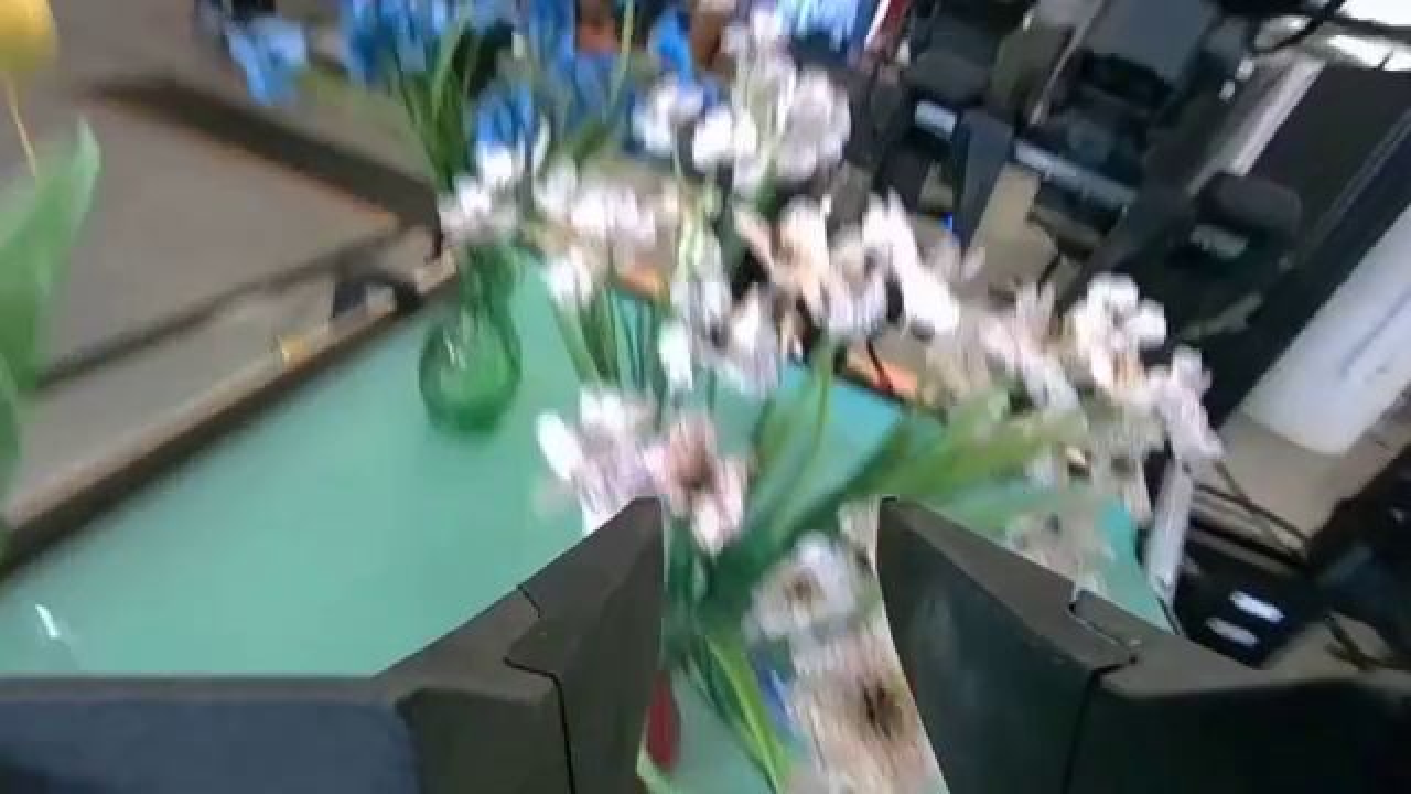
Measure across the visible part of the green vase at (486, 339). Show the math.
Actual size ≈ 6.6 cm
Edge pixels: (426, 339), (519, 339)
Size in the image = 519 − 426 = 93 px
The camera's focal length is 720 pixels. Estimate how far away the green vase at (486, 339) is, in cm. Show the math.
Distance from the camera = focal length × actual size / size in the image = 720 × 6.6 / 93 = 51.1 cm
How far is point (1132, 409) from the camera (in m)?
0.211
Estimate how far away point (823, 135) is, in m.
0.316
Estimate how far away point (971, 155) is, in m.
0.332
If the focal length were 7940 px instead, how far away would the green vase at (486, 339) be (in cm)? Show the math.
Distance from the camera = focal length × actual size / size in the image = 7940 × 6.6 / 93 = 563.5 cm
